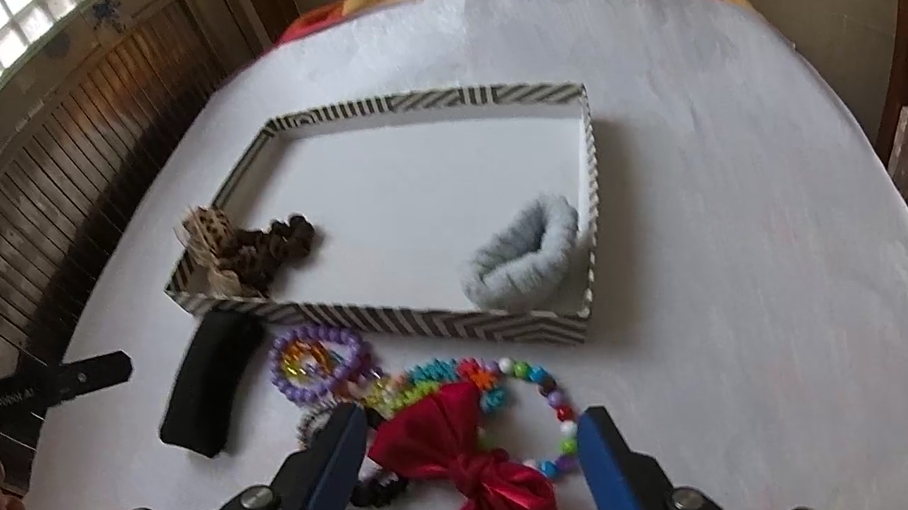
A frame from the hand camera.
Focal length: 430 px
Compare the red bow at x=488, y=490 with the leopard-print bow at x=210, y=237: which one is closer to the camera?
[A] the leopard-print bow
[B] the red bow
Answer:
B
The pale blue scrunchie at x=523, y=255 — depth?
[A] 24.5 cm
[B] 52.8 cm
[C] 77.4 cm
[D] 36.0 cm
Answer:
A
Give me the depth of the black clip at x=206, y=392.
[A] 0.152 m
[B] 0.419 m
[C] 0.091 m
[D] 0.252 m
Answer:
D
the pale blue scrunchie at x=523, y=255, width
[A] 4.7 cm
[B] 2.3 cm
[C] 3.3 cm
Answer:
A
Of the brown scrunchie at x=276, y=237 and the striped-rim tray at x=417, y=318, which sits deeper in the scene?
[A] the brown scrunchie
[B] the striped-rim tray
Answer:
A
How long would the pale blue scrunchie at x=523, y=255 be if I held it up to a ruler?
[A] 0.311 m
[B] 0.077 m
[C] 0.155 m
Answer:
B
